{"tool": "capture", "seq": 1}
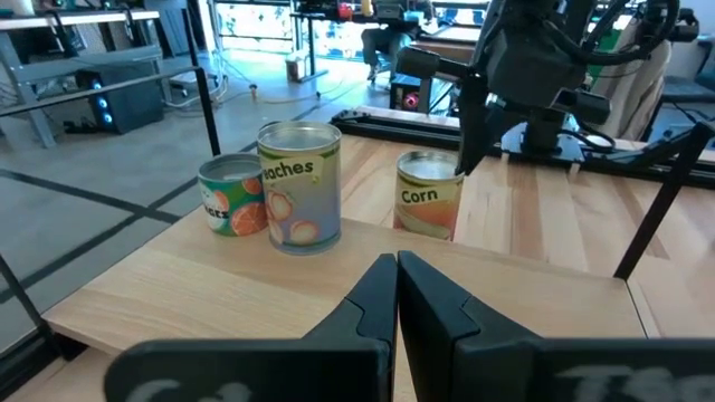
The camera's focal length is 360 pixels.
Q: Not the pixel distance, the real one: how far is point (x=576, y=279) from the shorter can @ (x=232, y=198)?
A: In the real scene, point (x=576, y=279) and the shorter can @ (x=232, y=198) are separated by 0.301 m, point to point.
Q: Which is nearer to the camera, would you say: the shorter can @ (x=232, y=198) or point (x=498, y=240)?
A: Looking at the shorter can @ (x=232, y=198) and point (x=498, y=240), what sits nearer the lens is the shorter can @ (x=232, y=198).
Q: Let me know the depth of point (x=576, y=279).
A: Point (x=576, y=279) has a depth from the camera of 0.297 m.
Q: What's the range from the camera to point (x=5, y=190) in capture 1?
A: The range from the camera to point (x=5, y=190) in capture 1 is 2.130 m.
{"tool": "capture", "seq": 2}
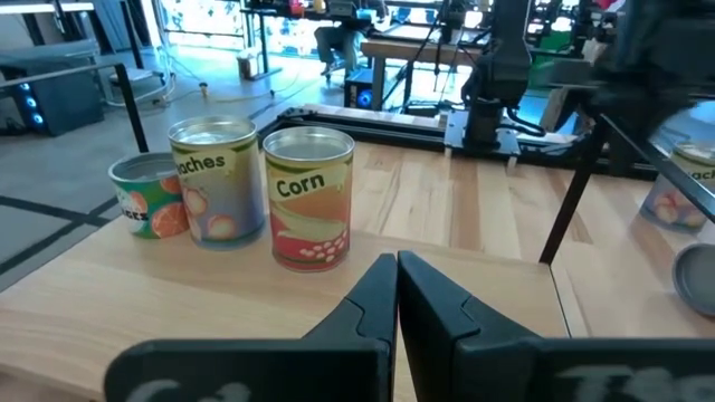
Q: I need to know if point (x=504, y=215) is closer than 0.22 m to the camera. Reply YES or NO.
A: NO
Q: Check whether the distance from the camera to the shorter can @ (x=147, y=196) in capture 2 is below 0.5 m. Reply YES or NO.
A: YES
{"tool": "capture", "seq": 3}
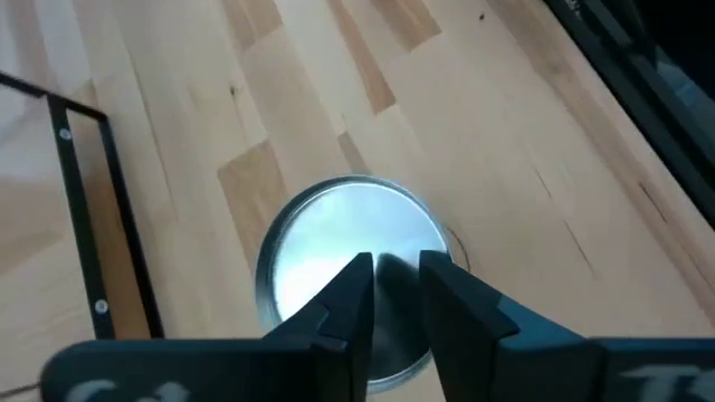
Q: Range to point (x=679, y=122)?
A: The distance from the camera to point (x=679, y=122) is 0.172 m.
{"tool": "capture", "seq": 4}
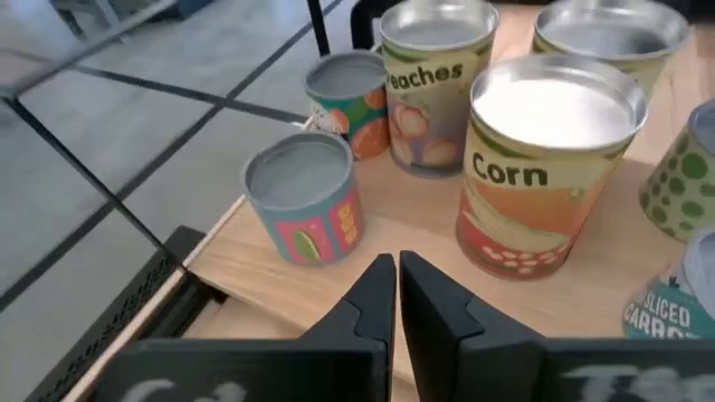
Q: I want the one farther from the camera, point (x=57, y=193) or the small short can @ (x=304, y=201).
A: Between point (x=57, y=193) and the small short can @ (x=304, y=201), the more distant from the lens is point (x=57, y=193).
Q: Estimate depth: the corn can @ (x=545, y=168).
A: The corn can @ (x=545, y=168) has a depth from the camera of 0.141 m.
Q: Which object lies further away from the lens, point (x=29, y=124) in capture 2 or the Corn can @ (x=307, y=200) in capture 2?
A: Depth comparison of point (x=29, y=124) in capture 2 and the Corn can @ (x=307, y=200) in capture 2: the farther is point (x=29, y=124) in capture 2.
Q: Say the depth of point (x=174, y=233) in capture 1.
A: Point (x=174, y=233) in capture 1 has a depth from the camera of 0.339 m.
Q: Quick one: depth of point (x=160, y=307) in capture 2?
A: Measured from the camera, point (x=160, y=307) in capture 2 is 0.256 m away.
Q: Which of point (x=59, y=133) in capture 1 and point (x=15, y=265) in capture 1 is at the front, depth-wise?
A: When point (x=59, y=133) in capture 1 and point (x=15, y=265) in capture 1 are compared by distance to the camera, the closer is point (x=15, y=265) in capture 1.
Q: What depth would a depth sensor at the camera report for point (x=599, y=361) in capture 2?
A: Along the camera's viewing axis, point (x=599, y=361) in capture 2 is 0.036 m out.
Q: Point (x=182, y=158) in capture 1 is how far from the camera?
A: The estimated depth of point (x=182, y=158) in capture 1 from the camera is 2.573 m.
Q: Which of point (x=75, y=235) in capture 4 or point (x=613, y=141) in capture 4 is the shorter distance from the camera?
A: Between point (x=75, y=235) in capture 4 and point (x=613, y=141) in capture 4, the lens is nearest to point (x=613, y=141) in capture 4.
